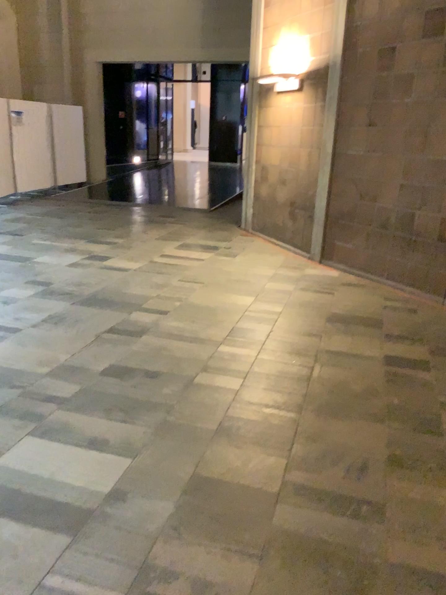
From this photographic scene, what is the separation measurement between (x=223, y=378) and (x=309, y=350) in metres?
0.81

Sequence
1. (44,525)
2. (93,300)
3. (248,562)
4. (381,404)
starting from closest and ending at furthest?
(248,562)
(44,525)
(381,404)
(93,300)

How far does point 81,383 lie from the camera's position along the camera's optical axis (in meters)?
3.07

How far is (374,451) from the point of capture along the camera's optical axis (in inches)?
100

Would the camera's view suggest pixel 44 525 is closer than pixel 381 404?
Yes

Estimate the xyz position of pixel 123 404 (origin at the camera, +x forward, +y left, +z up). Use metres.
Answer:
(2.86, 0.57, -0.66)

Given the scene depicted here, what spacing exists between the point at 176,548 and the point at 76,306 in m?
2.80

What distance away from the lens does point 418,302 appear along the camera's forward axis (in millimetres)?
4793

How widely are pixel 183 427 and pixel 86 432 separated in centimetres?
51

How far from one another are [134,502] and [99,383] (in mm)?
1093

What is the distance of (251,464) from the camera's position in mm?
2393

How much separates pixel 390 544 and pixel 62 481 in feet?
4.63

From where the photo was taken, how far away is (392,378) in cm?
333

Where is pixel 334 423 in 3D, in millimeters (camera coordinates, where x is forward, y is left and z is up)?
(2775, -630, -740)

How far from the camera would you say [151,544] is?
1.90 meters

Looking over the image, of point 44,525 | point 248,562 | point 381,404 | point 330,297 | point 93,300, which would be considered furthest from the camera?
point 330,297

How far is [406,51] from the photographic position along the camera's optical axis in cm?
459

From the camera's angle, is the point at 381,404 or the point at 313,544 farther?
the point at 381,404

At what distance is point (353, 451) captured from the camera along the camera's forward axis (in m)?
2.53

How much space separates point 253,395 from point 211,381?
301 mm

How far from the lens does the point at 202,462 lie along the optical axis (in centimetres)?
239

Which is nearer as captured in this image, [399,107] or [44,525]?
[44,525]

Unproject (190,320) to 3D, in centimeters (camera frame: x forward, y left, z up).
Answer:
(414, 26, -25)
